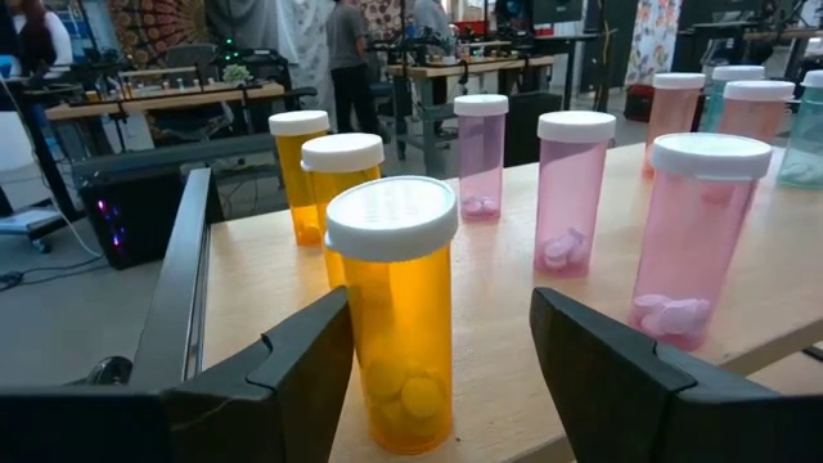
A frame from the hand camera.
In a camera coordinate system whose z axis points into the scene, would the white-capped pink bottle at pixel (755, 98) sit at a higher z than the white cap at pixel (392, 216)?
yes

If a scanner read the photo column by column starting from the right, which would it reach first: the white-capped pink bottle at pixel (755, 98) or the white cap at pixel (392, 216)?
the white-capped pink bottle

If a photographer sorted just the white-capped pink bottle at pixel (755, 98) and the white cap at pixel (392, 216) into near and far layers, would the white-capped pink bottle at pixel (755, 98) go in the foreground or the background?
the background

